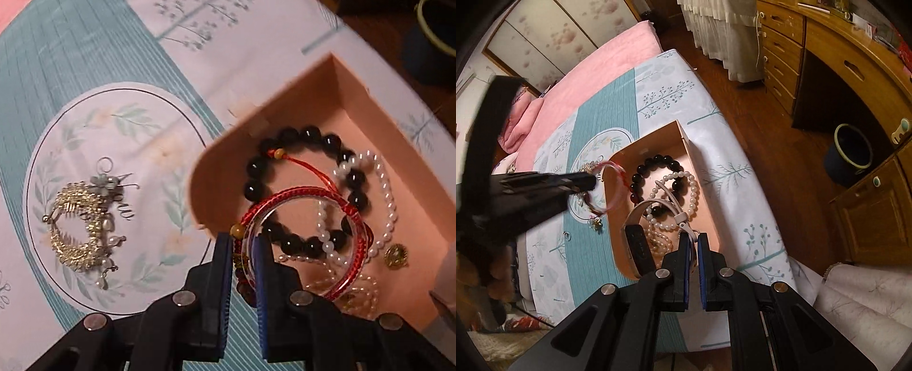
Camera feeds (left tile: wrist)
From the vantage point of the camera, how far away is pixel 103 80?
24.2 cm

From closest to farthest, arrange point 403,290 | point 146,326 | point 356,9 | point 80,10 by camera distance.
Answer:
point 146,326 < point 403,290 < point 80,10 < point 356,9

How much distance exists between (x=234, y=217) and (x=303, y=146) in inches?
2.76

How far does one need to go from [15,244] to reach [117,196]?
14.3cm

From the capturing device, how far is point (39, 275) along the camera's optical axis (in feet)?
0.758

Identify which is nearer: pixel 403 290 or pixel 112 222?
pixel 403 290

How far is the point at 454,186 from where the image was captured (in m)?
0.184

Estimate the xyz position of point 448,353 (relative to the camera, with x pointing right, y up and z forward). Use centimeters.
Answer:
(18.6, -15.2, 16.7)

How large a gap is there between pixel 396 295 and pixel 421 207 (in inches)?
2.74

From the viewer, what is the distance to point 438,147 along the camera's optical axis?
0.625 feet

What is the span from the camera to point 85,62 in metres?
0.249

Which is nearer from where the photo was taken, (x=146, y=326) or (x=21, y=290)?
(x=146, y=326)

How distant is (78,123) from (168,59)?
0.334 ft

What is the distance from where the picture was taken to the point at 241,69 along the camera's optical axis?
22.2 cm

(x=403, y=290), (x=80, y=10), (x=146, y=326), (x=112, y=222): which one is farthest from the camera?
(x=80, y=10)

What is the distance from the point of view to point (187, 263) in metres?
0.211

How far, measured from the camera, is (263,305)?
0.081 meters

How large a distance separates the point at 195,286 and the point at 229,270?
14 mm

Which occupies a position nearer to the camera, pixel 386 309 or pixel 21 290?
pixel 386 309

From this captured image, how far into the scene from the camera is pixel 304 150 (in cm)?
20.4

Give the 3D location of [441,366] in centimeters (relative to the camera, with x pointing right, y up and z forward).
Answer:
(4.9, -4.5, 4.5)

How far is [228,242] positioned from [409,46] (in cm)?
100.0

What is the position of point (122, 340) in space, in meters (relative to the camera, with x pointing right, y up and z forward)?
(-0.029, -0.043, 0.068)
